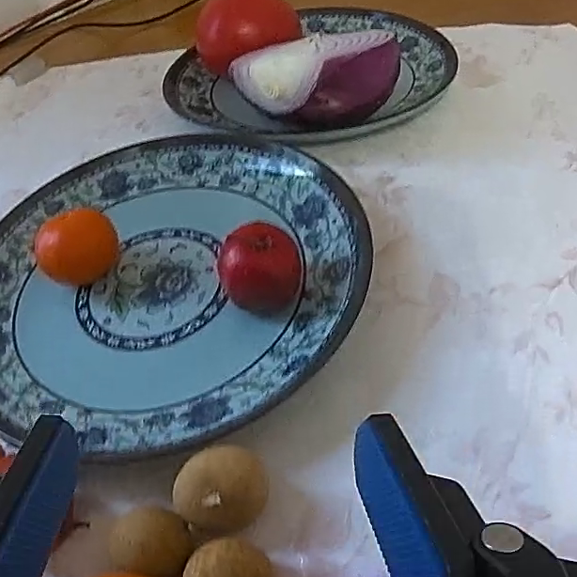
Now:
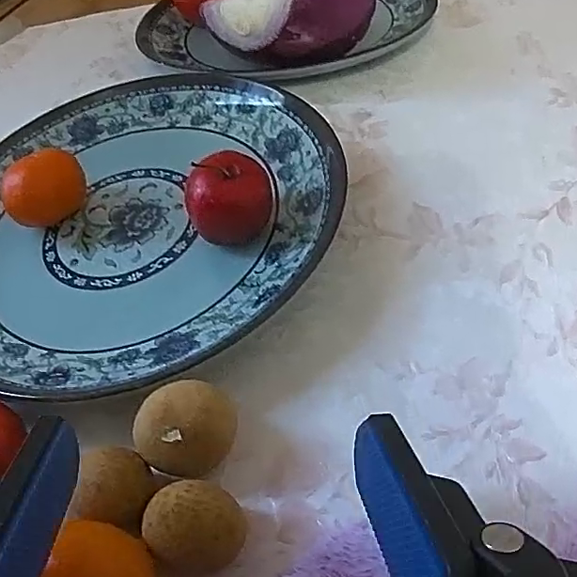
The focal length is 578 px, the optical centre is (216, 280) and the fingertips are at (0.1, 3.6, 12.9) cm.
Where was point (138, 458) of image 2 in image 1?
[178, 518]
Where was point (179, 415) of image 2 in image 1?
[217, 479]
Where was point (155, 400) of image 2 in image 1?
[194, 466]
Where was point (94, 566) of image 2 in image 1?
out of view
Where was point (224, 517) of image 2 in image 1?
[258, 572]
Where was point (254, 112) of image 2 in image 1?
[281, 176]
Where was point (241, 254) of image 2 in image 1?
[271, 321]
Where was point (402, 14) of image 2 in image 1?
[423, 73]
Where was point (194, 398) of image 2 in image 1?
[230, 463]
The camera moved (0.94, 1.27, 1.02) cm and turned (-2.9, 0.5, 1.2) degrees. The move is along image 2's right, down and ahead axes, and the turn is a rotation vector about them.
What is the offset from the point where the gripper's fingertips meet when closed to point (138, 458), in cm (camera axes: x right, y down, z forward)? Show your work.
Match in image 1: (178, 518)
Lens distortion: noticeable, but triangulation still works here
Corrected for the turn = (178, 518) rotated by (2.9, -0.5, -1.2) degrees = (178, 485)
Disparity in x = 178 - 138 = 40 px
Pixels from centre = 178 - 216 = -38 px
Depth = (focal length * move right - pixels from centre * move ahead) / disparity = (578 * 0.94 - (-38) * 1.02) / 40 = (543.32 - (-38.76)) / 40 = 582.08 / 40 = 14.6 cm
Right of the camera: about -2.0 cm
Down from the camera: about 4.7 cm
From the fingertips = (right, down, depth) - fingertips = (-2.0, 4.7, 14.6) - (0.1, 3.6, 12.9) = (-2.1, 1.1, 1.7) cm
Between the fingers? maybe
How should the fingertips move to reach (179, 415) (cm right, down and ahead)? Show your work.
Match in image 1: (217, 479)
Lens distortion: small
Corrected for the turn = (217, 479) rotated by (2.9, -0.5, -1.2) degrees = (216, 447)
Disparity in x = 216 - 179 = 37 px
Pixels from centre = 216 - 216 = 0 px
Depth = (focal length * move right - pixels from centre * move ahead) / disparity = (578 * 0.94 - 0 * 1.02) / 37 = (543.32 - 0) / 37 = 543.32 / 37 = 14.7 cm
Right of the camera = (x - centre x) * depth / focal length = (179 - 216) * 14.7 / 578 = -0.9 cm
Down from the camera = (y - centre y) * depth / focal length = (415 - 280) * 14.7 / 578 = 3.4 cm
From the fingertips = (right, down, depth) - fingertips = (-0.9, 3.4, 14.7) - (0.1, 3.6, 12.9) = (-1.0, -0.2, 1.8) cm
Between the fingers? no
